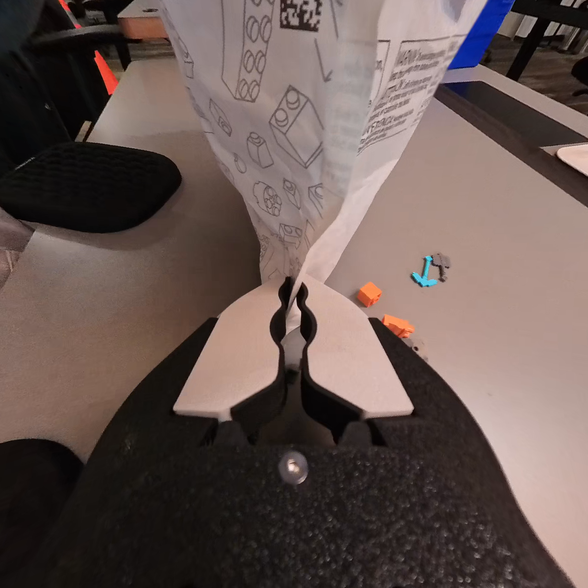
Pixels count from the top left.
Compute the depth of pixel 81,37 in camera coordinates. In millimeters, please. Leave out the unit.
551

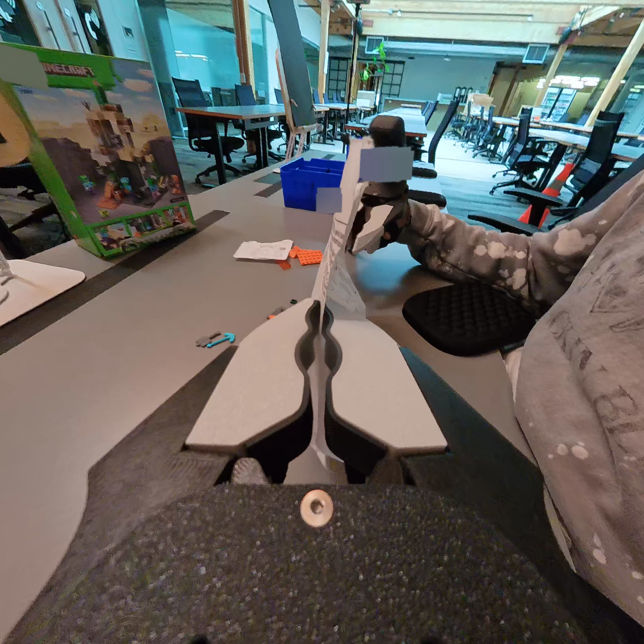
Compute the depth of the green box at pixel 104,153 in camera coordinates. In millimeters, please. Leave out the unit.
424

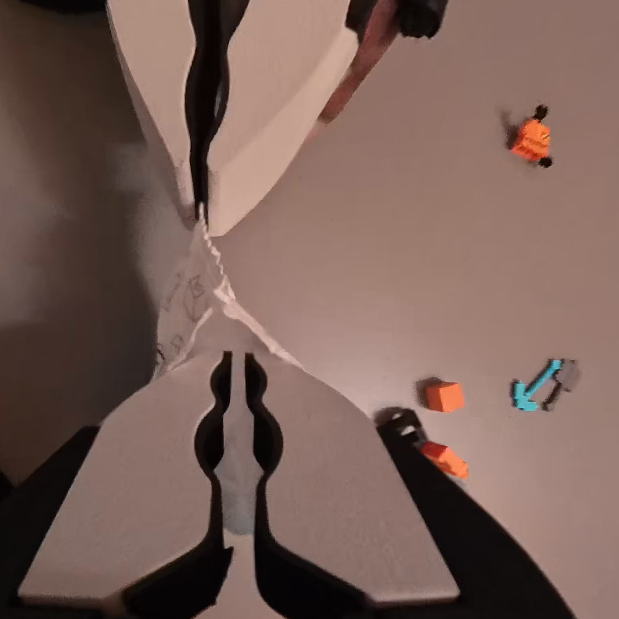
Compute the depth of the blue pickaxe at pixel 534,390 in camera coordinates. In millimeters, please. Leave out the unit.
259

